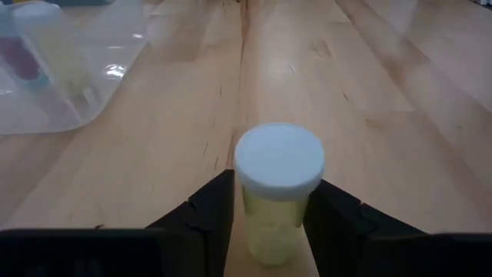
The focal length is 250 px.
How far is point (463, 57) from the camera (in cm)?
24.4
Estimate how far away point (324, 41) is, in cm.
27.8
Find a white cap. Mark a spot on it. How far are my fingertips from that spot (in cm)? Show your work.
Where the fingertips would meet: at (270, 184), depth ≈ 11.0 cm
White cap: at (279, 155), depth ≈ 7.9 cm
Ahead = object depth - fingertip depth = 7.9 - 11.0 = -3.1 cm
Right of the fingertips ≈ 0.0 cm
Down from the fingertips ≈ -1.5 cm
Straight-line distance = √(ahead² + right² + down²) = √((-3.1)² + 0.0² + (-1.5)²) = 3.4 cm
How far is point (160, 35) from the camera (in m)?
0.308
